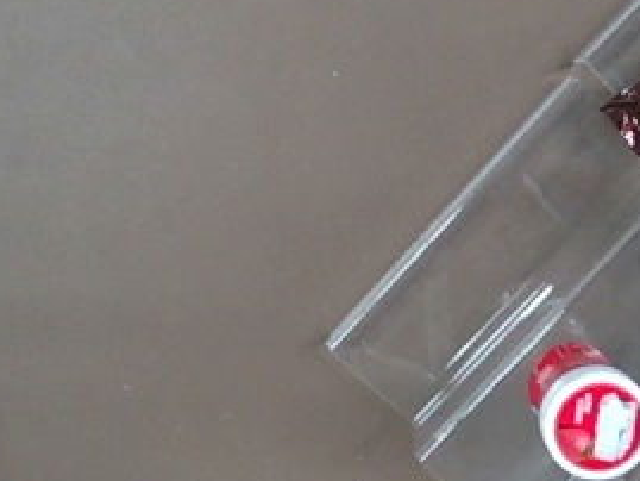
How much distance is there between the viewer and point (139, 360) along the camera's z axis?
620mm

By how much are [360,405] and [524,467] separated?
11.2 centimetres

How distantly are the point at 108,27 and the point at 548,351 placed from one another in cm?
33.1

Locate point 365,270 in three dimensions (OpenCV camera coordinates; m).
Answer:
(0.029, 0.019, 0.596)

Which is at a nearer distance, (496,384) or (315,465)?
(496,384)

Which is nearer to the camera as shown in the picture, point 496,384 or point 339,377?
point 496,384

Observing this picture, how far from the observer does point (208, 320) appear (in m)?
0.612

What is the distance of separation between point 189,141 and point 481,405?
24.2cm

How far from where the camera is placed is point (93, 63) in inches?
23.82

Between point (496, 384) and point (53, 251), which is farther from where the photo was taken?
point (53, 251)

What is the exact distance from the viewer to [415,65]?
57.9 cm

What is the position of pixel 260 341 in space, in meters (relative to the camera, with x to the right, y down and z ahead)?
(-0.037, 0.065, 0.609)

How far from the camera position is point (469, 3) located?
1.875ft

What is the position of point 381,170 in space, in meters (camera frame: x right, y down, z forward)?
(0.039, -0.043, 0.588)

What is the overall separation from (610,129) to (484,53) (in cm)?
9.0

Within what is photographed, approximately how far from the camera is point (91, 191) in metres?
0.615

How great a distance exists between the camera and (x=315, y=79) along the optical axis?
58.7 cm

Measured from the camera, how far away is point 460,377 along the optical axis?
0.587 meters

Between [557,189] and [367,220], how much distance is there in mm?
119

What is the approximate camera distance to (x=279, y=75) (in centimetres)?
59.0

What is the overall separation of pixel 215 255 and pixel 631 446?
1.000 feet
